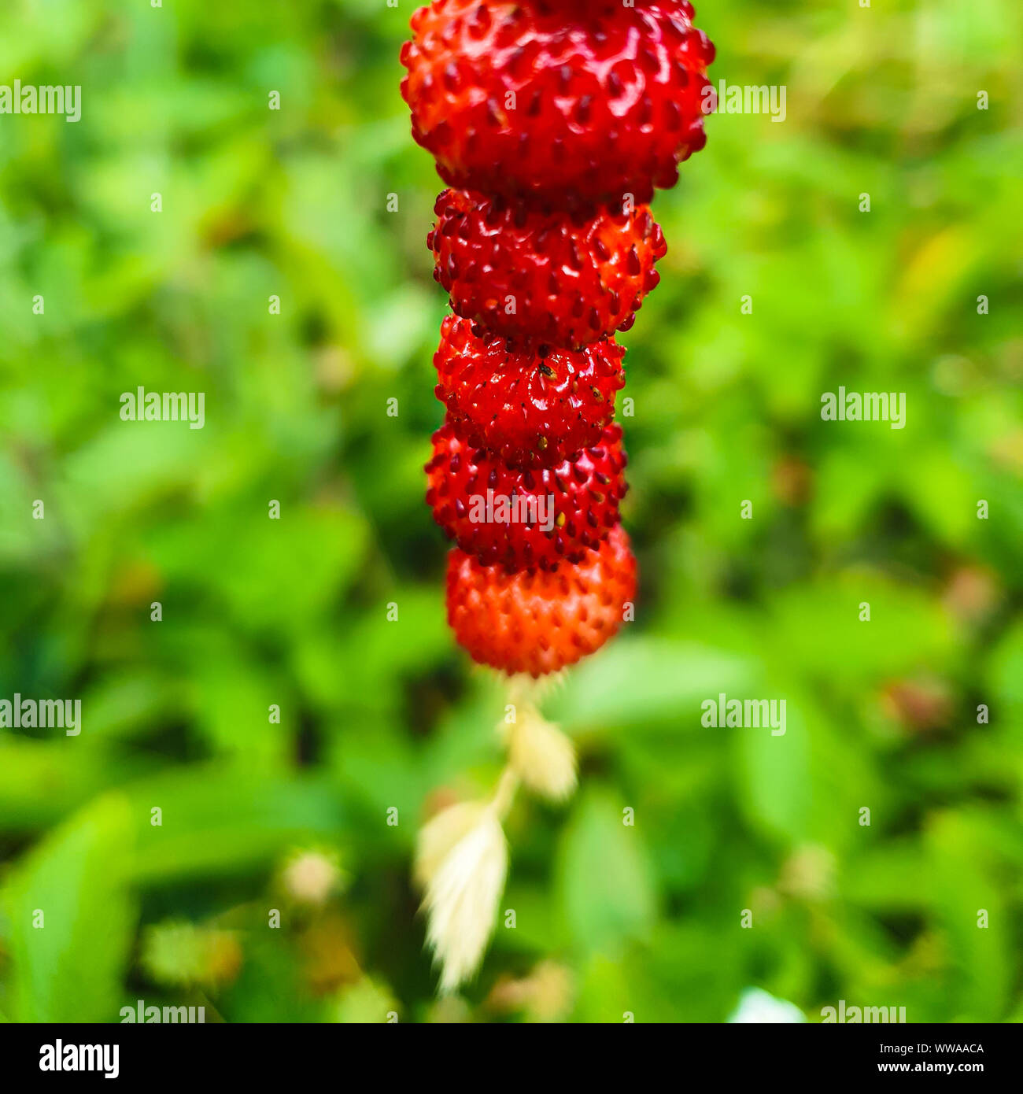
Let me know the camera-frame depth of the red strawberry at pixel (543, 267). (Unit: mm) I'd say 80 millimeters.
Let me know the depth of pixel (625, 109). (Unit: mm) I'd say 77 millimeters.
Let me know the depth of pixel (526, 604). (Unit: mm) I'd say 92 millimeters.
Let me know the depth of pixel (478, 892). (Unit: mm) I'd say 93 millimeters.
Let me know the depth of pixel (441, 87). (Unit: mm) I'd say 77 millimeters.
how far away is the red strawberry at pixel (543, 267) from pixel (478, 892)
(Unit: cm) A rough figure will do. Somewhere around 4 centimeters.
